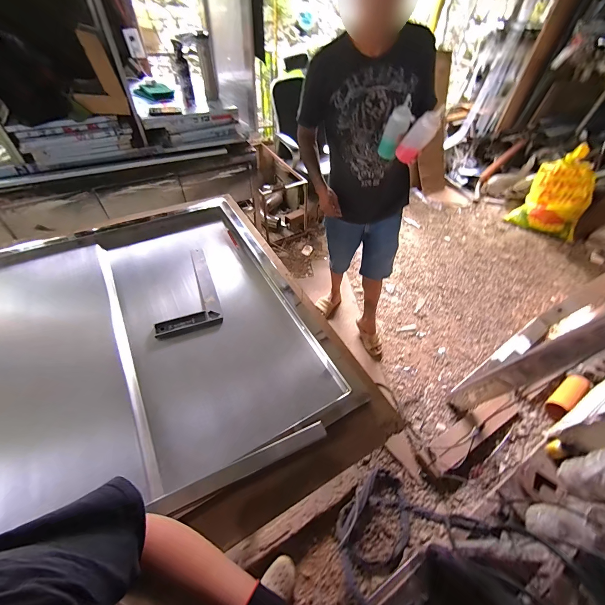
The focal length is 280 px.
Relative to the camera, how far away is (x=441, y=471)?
4.210 feet

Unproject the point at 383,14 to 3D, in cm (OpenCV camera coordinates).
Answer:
(23.6, -84.0, 82.8)

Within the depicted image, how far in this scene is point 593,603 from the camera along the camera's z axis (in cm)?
47.2

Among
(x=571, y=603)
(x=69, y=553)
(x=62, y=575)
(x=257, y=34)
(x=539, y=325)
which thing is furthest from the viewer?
(x=539, y=325)

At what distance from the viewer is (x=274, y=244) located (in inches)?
89.64

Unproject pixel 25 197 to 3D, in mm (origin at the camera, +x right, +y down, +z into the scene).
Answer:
(-1231, -465, 1264)

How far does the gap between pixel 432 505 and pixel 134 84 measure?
2.653 m

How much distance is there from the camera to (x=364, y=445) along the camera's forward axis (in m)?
0.632

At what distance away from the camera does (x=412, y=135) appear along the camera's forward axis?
916mm

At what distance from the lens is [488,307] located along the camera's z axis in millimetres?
2137

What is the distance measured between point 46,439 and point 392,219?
140.1 cm

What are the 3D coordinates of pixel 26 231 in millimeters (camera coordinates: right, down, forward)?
(-1261, -324, 1301)

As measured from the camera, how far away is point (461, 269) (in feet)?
7.833

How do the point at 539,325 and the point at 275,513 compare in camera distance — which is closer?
the point at 275,513

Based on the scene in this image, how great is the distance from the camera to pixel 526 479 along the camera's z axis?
117.5cm

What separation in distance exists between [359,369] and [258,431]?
29.4 cm

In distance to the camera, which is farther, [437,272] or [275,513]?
[437,272]

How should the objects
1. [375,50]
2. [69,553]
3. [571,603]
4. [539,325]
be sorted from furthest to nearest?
[539,325], [375,50], [571,603], [69,553]

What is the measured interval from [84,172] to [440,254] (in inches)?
99.64

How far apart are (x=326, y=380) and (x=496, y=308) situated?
1.982 metres

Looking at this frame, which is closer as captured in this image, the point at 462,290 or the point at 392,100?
the point at 392,100

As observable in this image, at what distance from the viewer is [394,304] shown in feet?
6.808

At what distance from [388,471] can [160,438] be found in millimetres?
1119
